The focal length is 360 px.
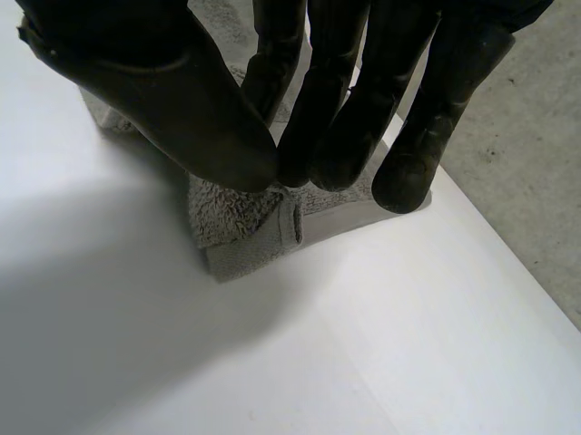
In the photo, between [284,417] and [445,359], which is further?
[445,359]

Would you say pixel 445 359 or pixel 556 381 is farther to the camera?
pixel 556 381

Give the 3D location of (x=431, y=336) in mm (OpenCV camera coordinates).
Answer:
(100, 85, 247)

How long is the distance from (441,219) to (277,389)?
1.156 feet

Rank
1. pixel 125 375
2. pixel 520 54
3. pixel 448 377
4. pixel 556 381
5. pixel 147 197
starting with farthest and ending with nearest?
pixel 520 54
pixel 556 381
pixel 448 377
pixel 147 197
pixel 125 375

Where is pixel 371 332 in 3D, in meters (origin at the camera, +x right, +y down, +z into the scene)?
(0.049, 0.069, 0.208)

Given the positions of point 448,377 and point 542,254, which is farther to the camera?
point 542,254

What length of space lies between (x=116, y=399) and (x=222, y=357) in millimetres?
41

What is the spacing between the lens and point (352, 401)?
17.0 cm

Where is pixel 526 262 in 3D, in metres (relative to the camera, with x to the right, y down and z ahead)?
(0.401, 0.081, 0.595)

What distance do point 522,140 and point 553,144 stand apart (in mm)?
42

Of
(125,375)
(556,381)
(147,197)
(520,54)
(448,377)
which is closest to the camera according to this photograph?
(125,375)

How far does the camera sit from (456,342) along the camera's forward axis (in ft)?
0.87

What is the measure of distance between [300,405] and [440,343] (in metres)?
0.14

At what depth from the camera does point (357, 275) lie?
236 mm

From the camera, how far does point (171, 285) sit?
14.8 centimetres

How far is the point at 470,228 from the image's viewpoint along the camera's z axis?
50.1 centimetres

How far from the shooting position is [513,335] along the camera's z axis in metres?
0.34

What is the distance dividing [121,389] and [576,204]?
26.12 inches

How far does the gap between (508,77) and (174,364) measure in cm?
65.5

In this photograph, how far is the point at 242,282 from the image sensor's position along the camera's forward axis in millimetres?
173

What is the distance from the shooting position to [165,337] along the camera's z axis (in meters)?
0.14

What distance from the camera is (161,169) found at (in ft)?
0.60
